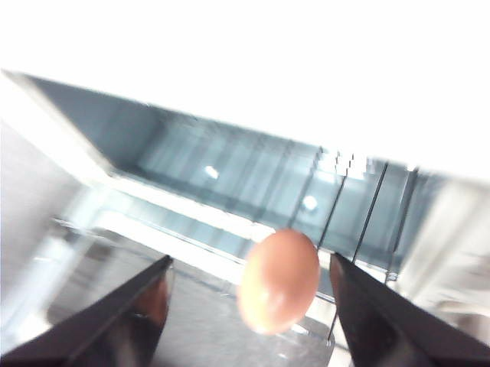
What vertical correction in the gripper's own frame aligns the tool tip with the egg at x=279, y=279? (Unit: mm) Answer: Down by 46 mm.
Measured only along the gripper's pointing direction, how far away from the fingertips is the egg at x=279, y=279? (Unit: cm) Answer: 5.4 cm.
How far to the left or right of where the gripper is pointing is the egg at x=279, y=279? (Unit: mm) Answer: Right by 15 mm.
